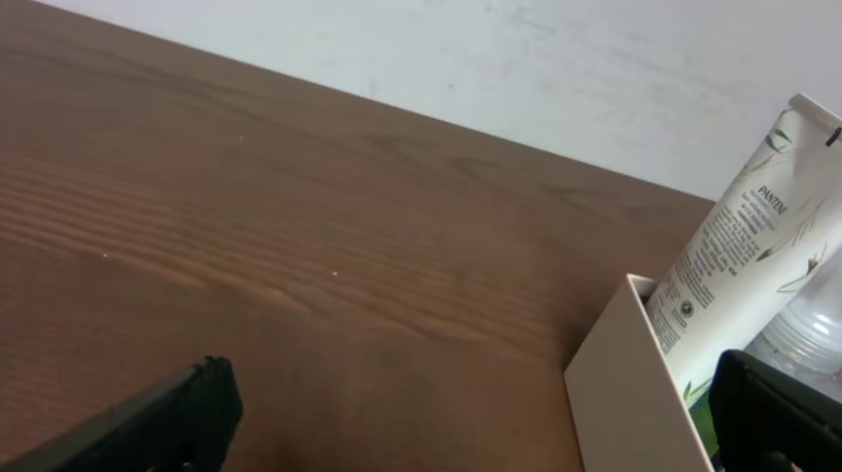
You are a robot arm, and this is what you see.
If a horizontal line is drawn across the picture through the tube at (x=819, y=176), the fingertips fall below it.
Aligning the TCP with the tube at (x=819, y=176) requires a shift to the right.
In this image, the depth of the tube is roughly 0.205 metres.
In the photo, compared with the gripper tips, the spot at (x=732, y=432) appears lower.
